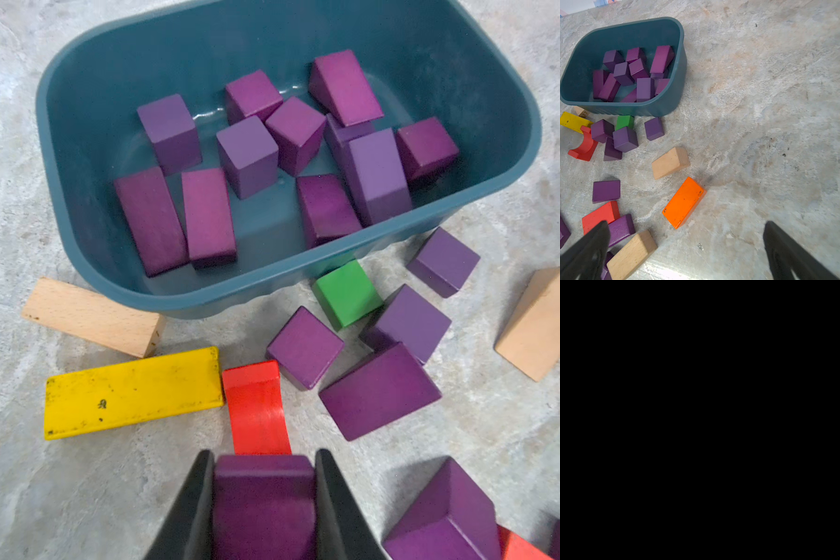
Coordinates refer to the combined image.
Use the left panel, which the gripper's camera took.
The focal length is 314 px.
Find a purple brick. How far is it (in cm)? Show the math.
Pixel: (263, 508)
Opposite edges: (213, 507), (315, 507)
Apparent size = 315 - 213 = 102 px
Actual size ≈ 2.5 cm
Depth = focal length * actual size / apparent size = 314 * 2.5 / 102 = 7.7 cm
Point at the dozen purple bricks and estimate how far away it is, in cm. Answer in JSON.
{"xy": [249, 155], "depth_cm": 18.8}
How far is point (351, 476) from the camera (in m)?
0.165
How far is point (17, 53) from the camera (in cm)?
25.3
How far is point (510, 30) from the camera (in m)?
0.276
